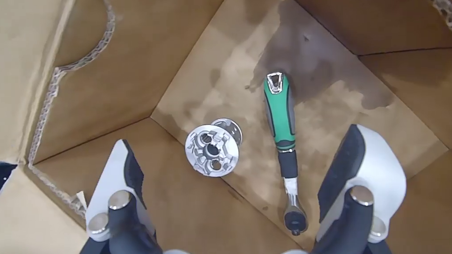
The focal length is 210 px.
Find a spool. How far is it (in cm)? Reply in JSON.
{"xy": [212, 149], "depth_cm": 21.7}
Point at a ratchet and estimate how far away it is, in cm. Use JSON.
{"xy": [280, 133], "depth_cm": 23.0}
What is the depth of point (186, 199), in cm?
22.7
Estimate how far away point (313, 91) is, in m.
0.234
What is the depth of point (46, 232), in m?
0.140
